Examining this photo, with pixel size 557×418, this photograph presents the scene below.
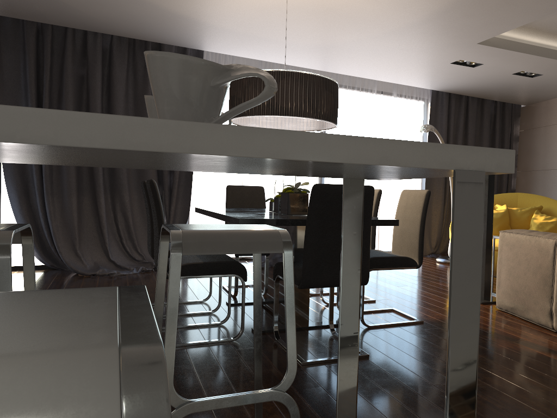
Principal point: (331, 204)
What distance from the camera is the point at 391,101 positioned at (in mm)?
7372

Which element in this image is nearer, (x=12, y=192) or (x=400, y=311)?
(x=400, y=311)

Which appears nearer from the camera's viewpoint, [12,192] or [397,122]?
[12,192]

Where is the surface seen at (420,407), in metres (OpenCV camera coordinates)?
(0.39, 0.88, 2.08)

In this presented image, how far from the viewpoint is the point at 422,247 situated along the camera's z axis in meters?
3.44

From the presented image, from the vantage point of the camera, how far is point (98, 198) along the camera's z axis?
5.10 metres

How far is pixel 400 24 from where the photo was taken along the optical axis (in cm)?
443

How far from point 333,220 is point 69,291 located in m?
2.07

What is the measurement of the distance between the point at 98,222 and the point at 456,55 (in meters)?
4.34

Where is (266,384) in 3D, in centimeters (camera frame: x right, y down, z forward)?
(-31, 85, 227)

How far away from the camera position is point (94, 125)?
0.56 meters

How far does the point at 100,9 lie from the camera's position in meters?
4.30

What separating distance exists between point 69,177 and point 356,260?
179 inches

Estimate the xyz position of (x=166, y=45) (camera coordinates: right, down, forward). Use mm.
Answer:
(-1883, -1807, 5468)

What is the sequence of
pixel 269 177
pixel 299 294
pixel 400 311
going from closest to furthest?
pixel 299 294, pixel 400 311, pixel 269 177

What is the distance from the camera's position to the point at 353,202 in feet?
4.57

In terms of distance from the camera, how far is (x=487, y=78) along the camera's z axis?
250 inches

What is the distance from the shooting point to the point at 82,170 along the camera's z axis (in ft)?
16.9

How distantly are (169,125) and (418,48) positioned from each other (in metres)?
4.93

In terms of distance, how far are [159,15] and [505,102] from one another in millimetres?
5604

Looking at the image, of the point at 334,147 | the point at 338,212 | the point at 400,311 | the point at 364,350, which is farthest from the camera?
the point at 400,311

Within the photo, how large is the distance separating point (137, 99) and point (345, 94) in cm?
285

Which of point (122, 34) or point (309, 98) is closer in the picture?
point (309, 98)
